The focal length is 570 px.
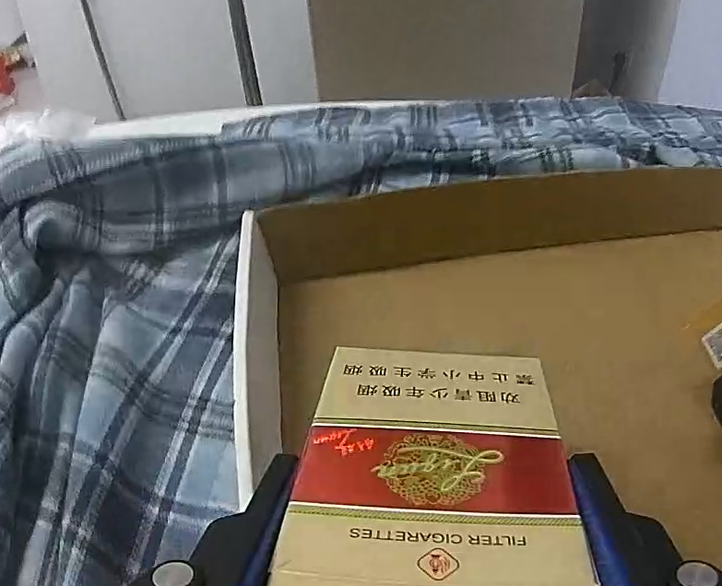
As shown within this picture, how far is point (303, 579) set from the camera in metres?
0.08

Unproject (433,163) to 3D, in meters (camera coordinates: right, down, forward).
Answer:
(0.037, -0.068, 0.290)

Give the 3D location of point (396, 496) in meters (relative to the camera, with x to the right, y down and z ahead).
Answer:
(0.006, 0.037, 0.098)

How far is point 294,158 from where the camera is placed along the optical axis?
0.27 metres

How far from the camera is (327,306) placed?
0.746 feet

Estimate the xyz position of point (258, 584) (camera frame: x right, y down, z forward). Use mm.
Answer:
(-17, 46, 81)

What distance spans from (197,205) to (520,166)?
164 mm

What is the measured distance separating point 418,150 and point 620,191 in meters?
0.11

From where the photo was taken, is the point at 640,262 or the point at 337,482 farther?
the point at 640,262

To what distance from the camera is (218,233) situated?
0.880ft

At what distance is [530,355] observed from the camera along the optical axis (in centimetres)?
20.5

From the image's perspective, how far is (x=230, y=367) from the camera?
21.9 cm

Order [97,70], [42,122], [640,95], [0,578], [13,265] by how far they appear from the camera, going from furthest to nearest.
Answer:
1. [97,70]
2. [640,95]
3. [42,122]
4. [13,265]
5. [0,578]

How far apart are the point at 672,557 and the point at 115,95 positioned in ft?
5.97

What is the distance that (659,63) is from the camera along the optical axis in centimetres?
109.6

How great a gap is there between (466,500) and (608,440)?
10.7 cm

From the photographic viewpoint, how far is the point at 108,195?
248mm

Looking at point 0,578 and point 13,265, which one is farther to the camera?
point 13,265

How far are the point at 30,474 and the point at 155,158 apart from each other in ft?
0.49

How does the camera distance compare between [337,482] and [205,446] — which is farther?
[205,446]

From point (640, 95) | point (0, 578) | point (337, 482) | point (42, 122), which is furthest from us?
point (640, 95)

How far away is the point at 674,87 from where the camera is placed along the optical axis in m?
1.11
